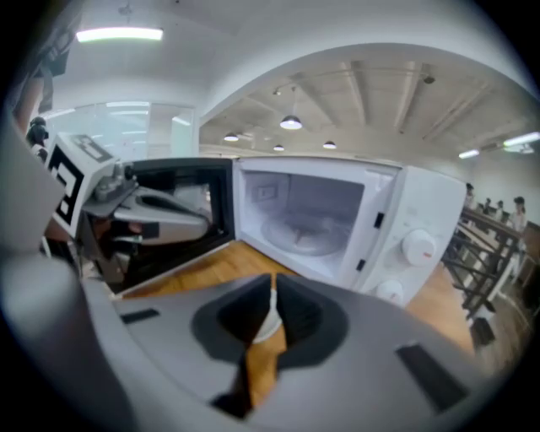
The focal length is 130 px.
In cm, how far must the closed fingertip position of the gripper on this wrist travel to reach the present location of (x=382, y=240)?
15.4

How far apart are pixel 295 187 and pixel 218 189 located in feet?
1.036

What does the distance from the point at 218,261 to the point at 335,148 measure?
5557mm

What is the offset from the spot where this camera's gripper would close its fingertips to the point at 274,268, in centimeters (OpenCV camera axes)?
(1.0, 8.6, 19.3)

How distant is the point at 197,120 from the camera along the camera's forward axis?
2.133m

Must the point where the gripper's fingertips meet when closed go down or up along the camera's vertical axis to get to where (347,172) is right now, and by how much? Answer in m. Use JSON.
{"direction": "up", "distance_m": 0.110}

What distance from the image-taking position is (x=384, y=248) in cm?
12.7

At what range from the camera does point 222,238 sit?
34.2 cm

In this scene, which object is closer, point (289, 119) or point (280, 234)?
point (280, 234)

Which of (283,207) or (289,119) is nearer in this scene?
(283,207)

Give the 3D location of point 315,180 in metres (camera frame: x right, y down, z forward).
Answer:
(0.158, -0.121, 0.462)

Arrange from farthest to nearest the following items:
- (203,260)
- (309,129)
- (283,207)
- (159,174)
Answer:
1. (309,129)
2. (283,207)
3. (203,260)
4. (159,174)

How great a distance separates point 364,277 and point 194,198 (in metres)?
0.361

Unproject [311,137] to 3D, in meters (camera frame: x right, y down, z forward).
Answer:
(1.613, -3.209, 4.785)

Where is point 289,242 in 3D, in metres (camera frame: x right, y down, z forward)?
(0.042, 0.077, 0.320)

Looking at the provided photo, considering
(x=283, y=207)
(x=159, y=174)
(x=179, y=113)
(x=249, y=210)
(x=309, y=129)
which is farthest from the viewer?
(x=309, y=129)

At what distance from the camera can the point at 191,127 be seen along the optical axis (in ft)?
7.076

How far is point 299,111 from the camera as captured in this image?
12.033 feet

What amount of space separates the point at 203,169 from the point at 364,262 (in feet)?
1.173

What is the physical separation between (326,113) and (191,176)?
16.802 ft

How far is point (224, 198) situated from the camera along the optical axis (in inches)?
12.51

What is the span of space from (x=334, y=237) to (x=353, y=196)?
160mm

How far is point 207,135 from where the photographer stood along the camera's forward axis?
3.771 m

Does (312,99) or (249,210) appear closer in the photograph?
(249,210)

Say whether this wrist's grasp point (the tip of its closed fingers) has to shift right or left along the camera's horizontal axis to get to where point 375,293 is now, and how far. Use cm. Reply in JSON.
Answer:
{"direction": "right", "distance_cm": 15.2}

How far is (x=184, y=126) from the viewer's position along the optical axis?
6.892 ft

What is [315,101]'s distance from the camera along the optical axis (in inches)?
118.48
